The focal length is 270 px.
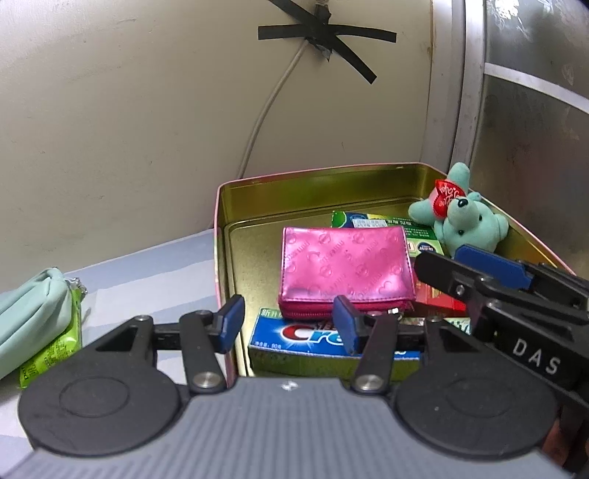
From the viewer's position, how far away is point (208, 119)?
297mm

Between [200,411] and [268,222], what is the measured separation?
318mm

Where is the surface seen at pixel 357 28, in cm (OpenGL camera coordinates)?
(10.2, 30.1, -30.5)

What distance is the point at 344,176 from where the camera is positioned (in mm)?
358

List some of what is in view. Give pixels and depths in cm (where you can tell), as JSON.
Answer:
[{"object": "glossy pink wallet", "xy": [342, 269], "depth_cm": 19.4}, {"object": "mint pouch", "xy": [33, 317]}, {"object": "lime green packet", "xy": [51, 353]}, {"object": "open gold tin", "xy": [235, 265], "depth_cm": 29.7}, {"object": "cream wall", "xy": [129, 110], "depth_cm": 24.7}, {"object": "white cable", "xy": [264, 114]}]

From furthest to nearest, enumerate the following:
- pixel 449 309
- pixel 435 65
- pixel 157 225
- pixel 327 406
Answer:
pixel 435 65
pixel 157 225
pixel 449 309
pixel 327 406

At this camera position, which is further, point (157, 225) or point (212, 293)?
point (157, 225)

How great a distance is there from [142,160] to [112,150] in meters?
0.041

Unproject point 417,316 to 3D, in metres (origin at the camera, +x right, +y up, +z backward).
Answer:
(0.103, -0.064, -0.195)

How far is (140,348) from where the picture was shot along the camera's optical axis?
2.89 inches

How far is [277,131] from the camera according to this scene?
34.5 cm

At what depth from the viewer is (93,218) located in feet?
0.933

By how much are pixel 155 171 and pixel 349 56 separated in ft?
1.012

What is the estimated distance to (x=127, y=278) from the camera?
28.2 centimetres

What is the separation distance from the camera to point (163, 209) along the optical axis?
0.328 m

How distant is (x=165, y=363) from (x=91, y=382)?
165 mm

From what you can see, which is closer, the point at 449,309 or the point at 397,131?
the point at 449,309

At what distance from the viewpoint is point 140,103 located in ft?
0.819
